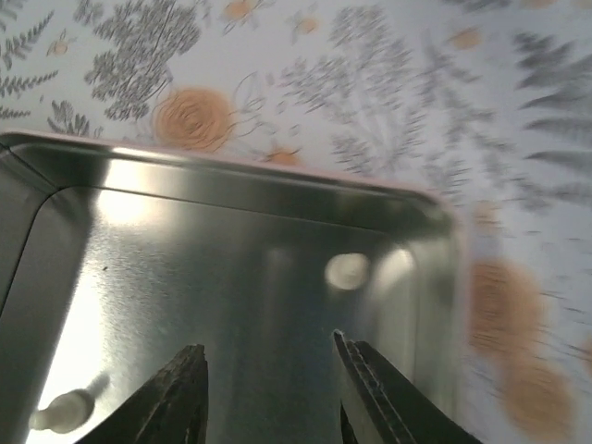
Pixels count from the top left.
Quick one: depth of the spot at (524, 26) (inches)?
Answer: Roughly 9.5 in from the viewpoint.
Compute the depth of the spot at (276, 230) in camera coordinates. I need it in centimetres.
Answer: Roughly 18.7 cm from the viewpoint.
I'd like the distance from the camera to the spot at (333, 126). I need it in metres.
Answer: Maybe 0.212 m.
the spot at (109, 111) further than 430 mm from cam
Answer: Nope
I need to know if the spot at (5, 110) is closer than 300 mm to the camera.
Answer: Yep
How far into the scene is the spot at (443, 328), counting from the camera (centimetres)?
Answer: The depth is 14.9 cm.
